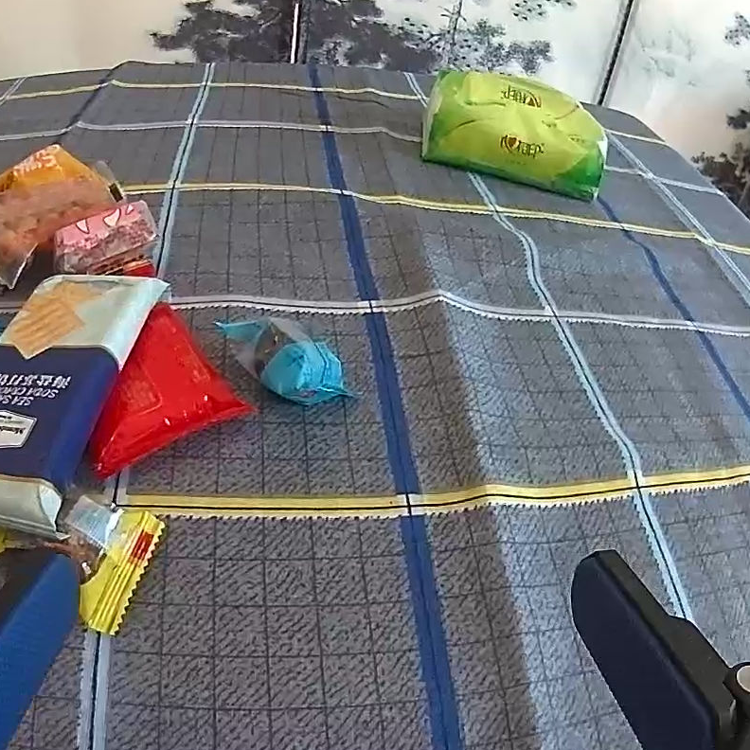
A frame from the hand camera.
### Need to know how long the small blue packet at (297, 366) is before moving on. Measure in cm. Answer in a sentence.
I make the small blue packet at (297, 366) about 4.8 cm.

### What would you say the width of the small blue packet at (297, 366) is in cm? Tell me briefly.
Around 2.6 cm, I'd say.

